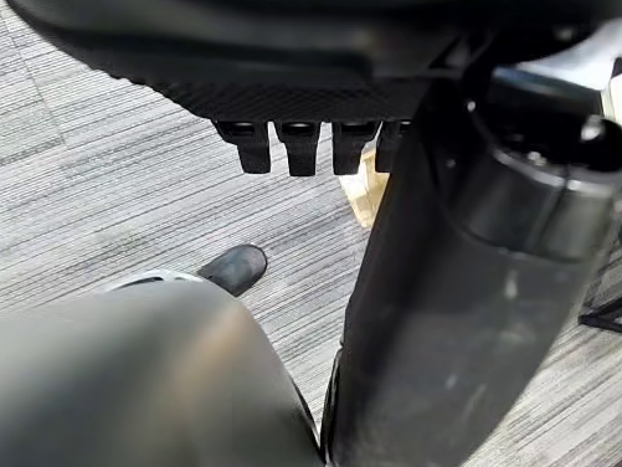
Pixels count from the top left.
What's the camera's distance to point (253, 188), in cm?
Depth: 60.4 cm.

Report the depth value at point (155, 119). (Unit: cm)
The camera is 58.0 cm from point (155, 119).

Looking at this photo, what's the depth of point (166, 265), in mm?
About 581 mm from the camera.

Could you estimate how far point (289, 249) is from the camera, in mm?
613 mm, roughly.

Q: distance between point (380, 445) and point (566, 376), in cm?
Estimated: 85.0 cm.

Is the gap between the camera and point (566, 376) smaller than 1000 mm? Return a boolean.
true

